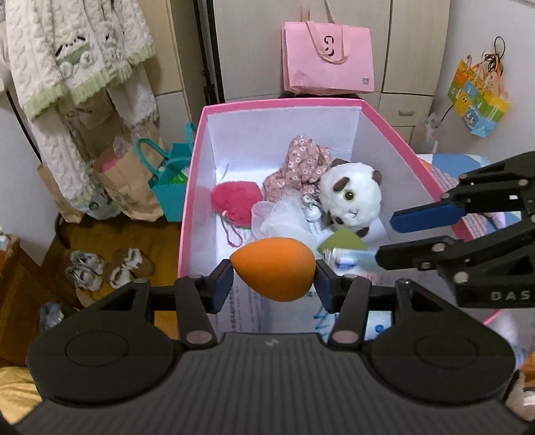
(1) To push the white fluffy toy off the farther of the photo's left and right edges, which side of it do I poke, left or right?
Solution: Right.
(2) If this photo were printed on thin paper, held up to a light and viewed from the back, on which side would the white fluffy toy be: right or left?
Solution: Left.
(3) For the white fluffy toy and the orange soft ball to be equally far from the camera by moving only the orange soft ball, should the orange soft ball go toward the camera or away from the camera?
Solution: Away from the camera.
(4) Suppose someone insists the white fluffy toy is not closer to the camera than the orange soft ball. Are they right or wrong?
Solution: Right.
